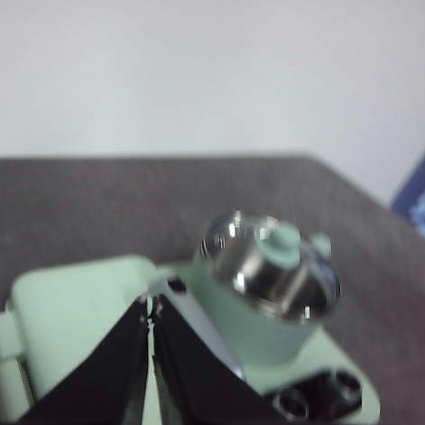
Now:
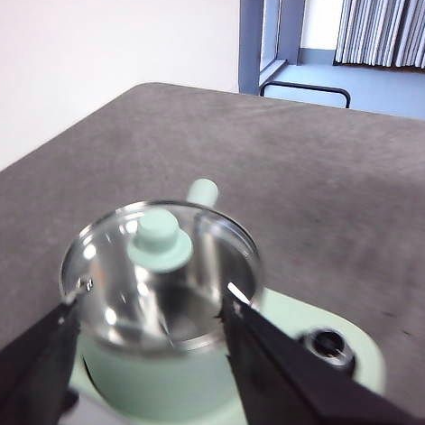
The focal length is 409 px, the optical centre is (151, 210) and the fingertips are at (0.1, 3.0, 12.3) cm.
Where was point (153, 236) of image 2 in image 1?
[280, 239]
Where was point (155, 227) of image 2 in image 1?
[285, 235]
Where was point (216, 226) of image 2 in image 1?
[315, 266]
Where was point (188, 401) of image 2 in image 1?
[247, 342]
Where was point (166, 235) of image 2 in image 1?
[288, 244]
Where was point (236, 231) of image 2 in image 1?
[329, 278]
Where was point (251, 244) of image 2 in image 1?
[335, 288]
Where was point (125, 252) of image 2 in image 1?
[251, 241]
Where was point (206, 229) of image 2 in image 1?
[309, 263]
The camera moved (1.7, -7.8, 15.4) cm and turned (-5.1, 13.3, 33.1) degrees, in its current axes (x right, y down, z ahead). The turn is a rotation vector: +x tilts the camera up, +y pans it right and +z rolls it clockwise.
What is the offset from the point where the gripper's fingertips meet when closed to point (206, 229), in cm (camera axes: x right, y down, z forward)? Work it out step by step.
Same point in image 1: (309, 263)
Lens distortion: small
Corrected for the turn = (309, 263) rotated by (5.1, -13.3, -33.1) degrees = (205, 163)
Parallax in y = 163 - 229 = -66 px
Pixels from centre = 163 - 210 = -47 px
Depth = (focal length × move down - pixels from centre × move ahead) / parallax = (409 × (-7.8) - (-47) × 15.4) / (-66) = (-3190.2 - (-723.8)) / (-66) = -2466.4 / (-66) = 37.4 cm
Right of the camera = (x - centre x) × depth / focal length = (206 - 151) × 37.4 / 409 = 5.0 cm
Down from the camera = (y - centre y) × depth / focal length = (229 - 210) × 37.4 / 409 = 1.7 cm
Offset = (right, down, depth) - fingertips = (5.0, 1.7, 37.4) - (0.1, 3.0, 12.3) = (4.9, -1.3, 25.1) cm
Would closing now pinch that exact spot? no
